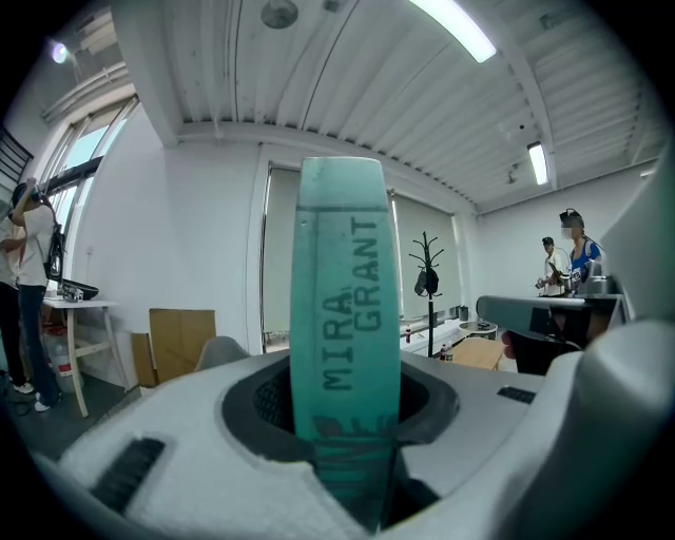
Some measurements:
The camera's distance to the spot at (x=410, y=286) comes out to 7.1 ft.
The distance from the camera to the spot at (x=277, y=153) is 4.8 ft.
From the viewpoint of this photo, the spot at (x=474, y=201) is 9.6 ft away.
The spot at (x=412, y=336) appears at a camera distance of 6.7 ft.
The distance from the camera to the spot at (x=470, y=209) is 9.5 ft.
